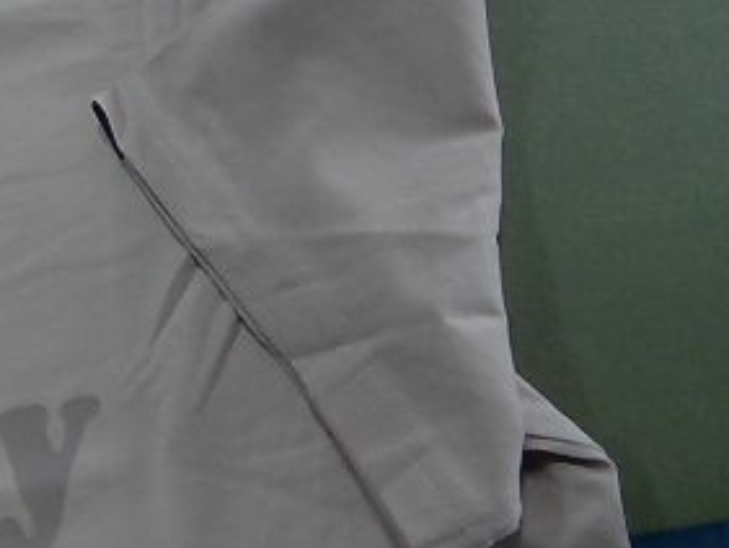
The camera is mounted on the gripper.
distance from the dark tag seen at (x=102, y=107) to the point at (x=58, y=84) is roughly 2.0 cm
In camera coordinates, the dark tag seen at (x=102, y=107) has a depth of 36.6 cm.
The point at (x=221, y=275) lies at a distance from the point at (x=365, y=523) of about 8.0 cm.
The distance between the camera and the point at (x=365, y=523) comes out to 31.8 cm.
